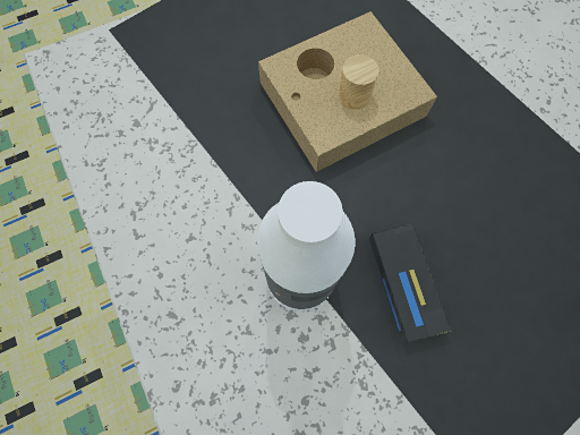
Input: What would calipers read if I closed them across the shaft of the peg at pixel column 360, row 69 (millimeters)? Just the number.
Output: 29
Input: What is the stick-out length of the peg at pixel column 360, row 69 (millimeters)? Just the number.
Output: 35
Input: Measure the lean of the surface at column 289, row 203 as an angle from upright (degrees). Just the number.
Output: 90
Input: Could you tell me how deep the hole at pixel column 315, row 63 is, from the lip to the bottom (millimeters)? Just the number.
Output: 28
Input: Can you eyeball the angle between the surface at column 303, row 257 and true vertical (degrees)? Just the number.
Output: 25
